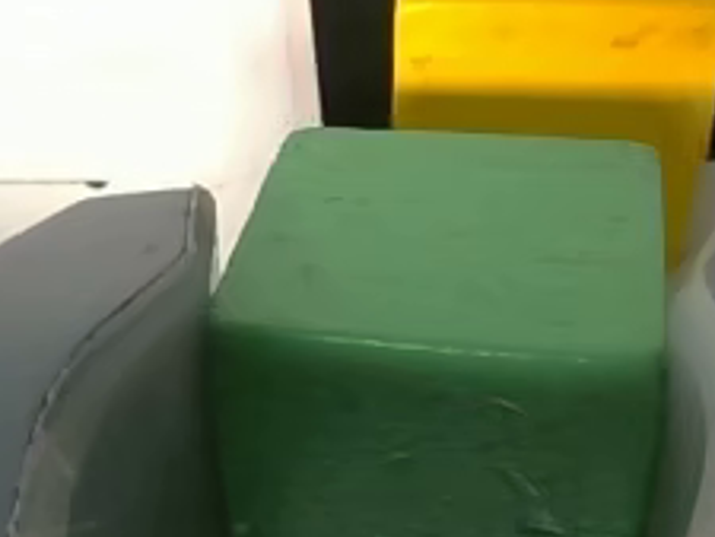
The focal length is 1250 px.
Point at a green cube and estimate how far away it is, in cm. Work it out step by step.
Position in the image: (436, 319)
Edges: (212, 387), (660, 400)
Apparent size = √((660 − 212)² + (400 − 387)²) = 448 px
Actual size ≈ 3.8 cm
Distance from the camera = focal length × actual size / apparent size = 1250 × 3.8 / 448 = 10.6 cm
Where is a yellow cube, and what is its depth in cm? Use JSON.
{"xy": [557, 14], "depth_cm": 15.1}
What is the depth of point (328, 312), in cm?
10.8
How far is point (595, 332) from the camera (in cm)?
10.3
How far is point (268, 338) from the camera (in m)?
0.107
